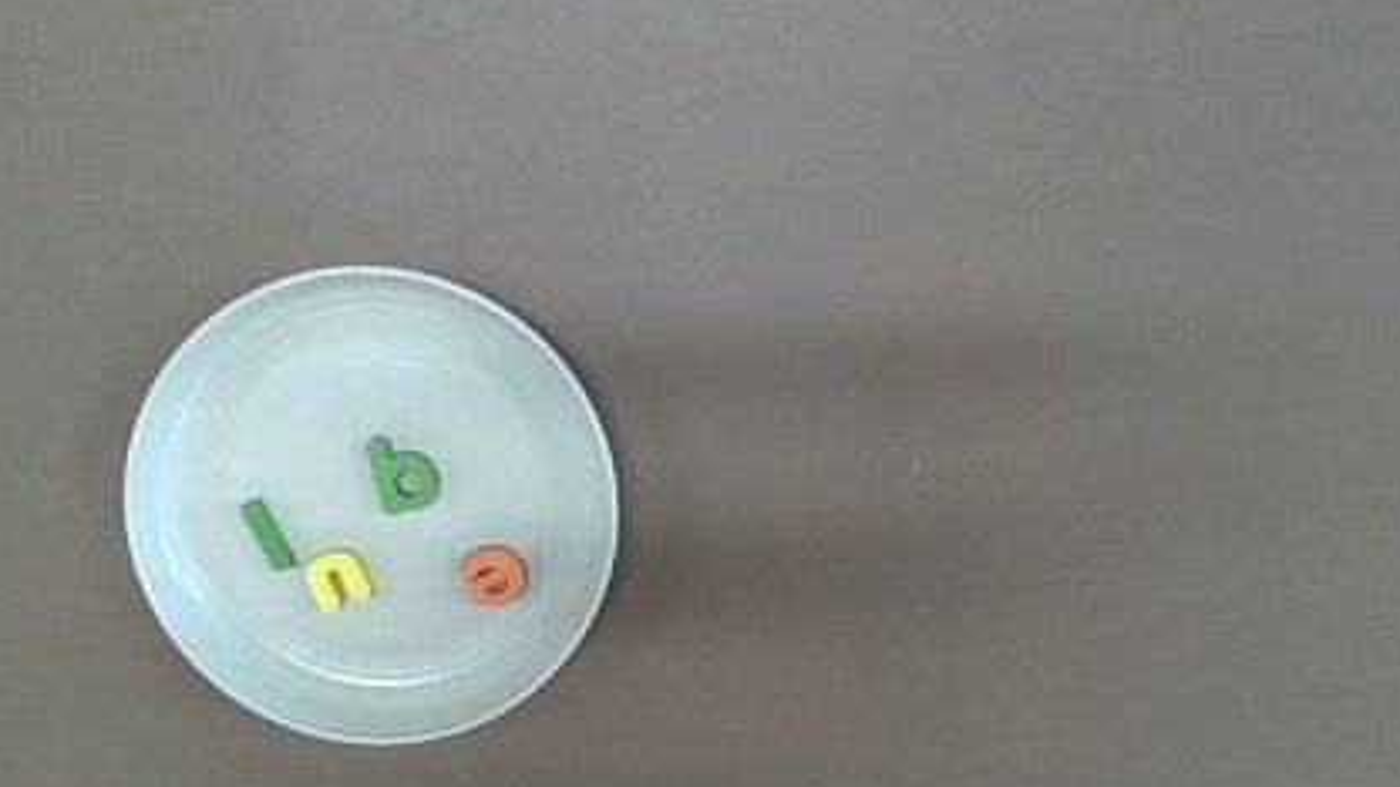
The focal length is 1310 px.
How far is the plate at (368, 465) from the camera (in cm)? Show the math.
True size ~ 19.8 cm
Edges: (126, 504), (617, 504)
Size in the image = 617 - 126 = 491 px
Distance from the camera = focal length * true size / size in the image = 1310 * 19.8 / 491 = 52.8 cm
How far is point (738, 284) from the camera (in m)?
0.52
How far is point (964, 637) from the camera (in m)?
0.55
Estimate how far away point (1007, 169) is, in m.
0.51
